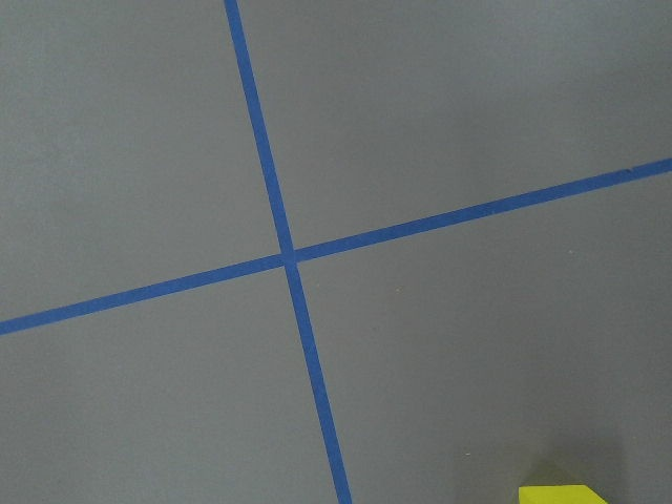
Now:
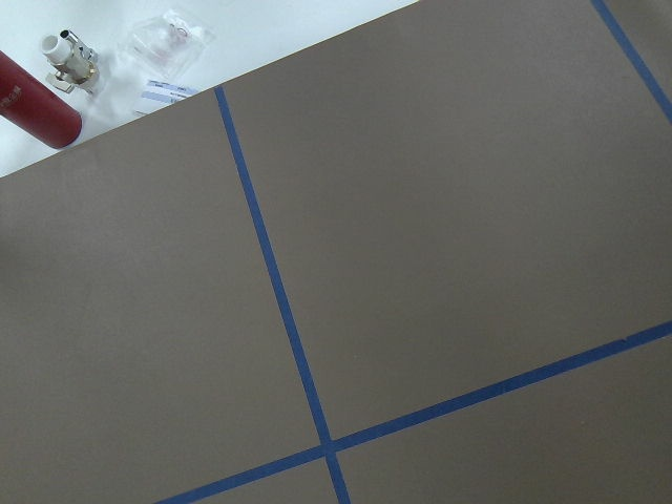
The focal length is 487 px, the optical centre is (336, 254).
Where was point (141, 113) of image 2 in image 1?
out of view
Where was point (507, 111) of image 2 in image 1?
out of view
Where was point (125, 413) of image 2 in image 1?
[44, 200]
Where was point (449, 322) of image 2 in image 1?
[445, 132]
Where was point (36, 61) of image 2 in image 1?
out of view
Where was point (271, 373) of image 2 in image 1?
[229, 169]
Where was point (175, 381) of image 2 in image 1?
[109, 169]
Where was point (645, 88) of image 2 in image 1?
out of view
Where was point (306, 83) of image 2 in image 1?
out of view
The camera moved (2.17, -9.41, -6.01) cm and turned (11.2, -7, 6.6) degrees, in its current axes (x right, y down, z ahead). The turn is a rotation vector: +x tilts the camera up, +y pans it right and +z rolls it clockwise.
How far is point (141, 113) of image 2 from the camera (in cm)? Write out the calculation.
Same point in image 1: out of view, so can't triangulate
Estimated depth ≈ 68.8 cm
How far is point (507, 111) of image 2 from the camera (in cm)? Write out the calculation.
Same point in image 1: out of view, so can't triangulate
Estimated depth ≈ 48.0 cm
